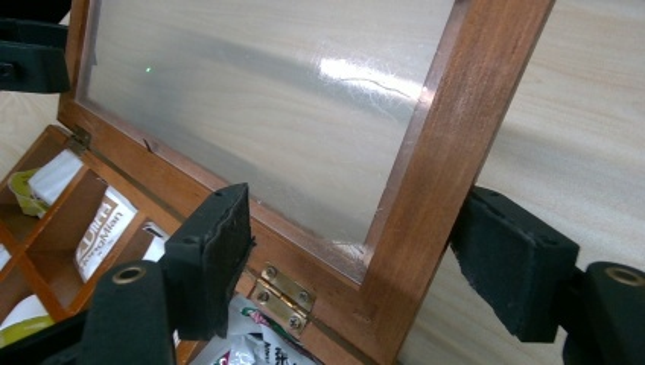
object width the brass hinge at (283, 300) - 14 mm
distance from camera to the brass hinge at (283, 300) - 119 mm
